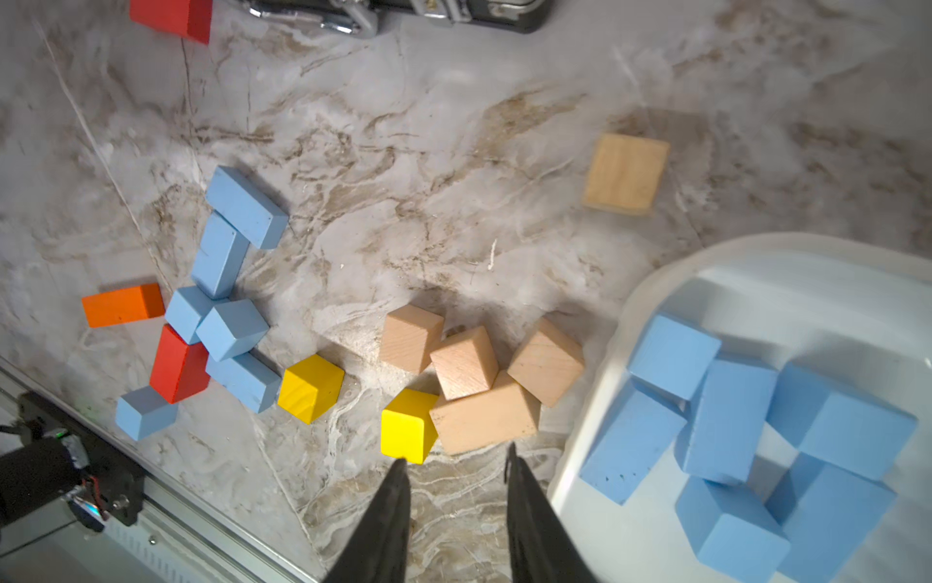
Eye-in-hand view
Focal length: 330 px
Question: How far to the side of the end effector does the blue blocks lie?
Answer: Roughly 0.130 m to the right for the blue blocks.

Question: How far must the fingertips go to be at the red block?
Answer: 0.279 m, roughly.

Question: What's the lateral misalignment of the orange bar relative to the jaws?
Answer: 0.304 m to the left, approximately.

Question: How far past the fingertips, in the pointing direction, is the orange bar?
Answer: Estimated 0.192 m.

